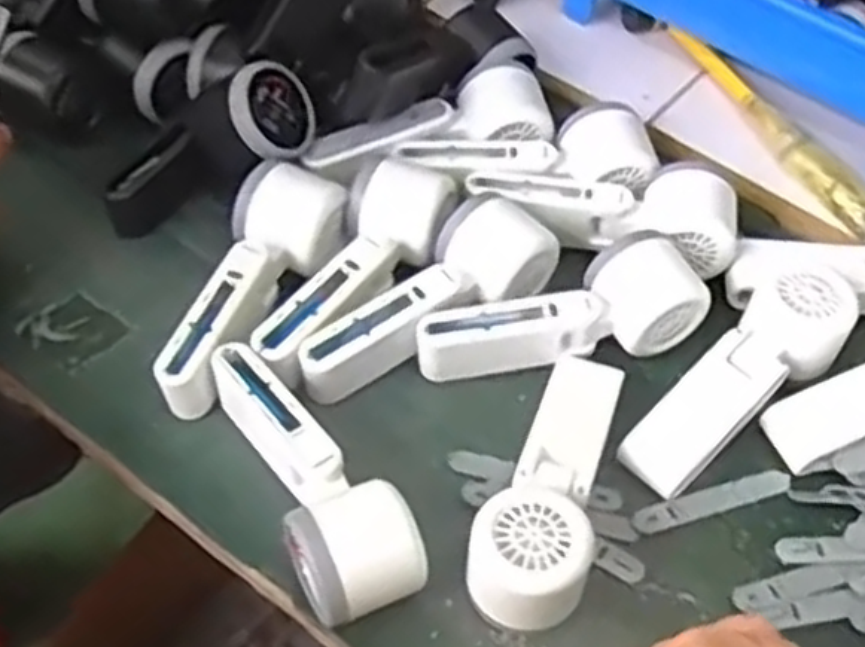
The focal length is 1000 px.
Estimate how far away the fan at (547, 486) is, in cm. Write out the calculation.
Endpoints: (562, 357), (519, 633)
Real size: about 14.3 cm
Apparent size = sqrt((562 - 519)^2 + (633 - 357)^2) = 279 px
Depth = focal length * real size / apparent size = 1000 * 14.3 / 279 = 51.3 cm
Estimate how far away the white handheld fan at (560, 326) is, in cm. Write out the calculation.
Endpoints: (426, 379), (699, 276)
Real size: about 16.7 cm
Apparent size = sqrt((699 - 426)^2 + (379 - 276)^2) = 292 px
Depth = focal length * real size / apparent size = 1000 * 16.7 / 292 = 57.2 cm
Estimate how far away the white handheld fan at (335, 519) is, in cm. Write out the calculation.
Endpoints: (239, 343), (362, 619)
Real size: about 15.4 cm
Apparent size = sqrt((362 - 239)^2 + (619 - 343)^2) = 302 px
Depth = focal length * real size / apparent size = 1000 * 15.4 / 302 = 51.0 cm
